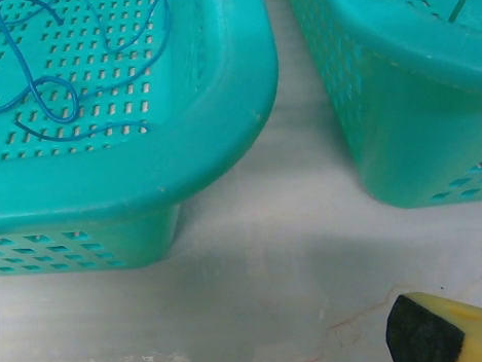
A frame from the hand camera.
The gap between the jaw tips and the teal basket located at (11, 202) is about 5.1 cm.
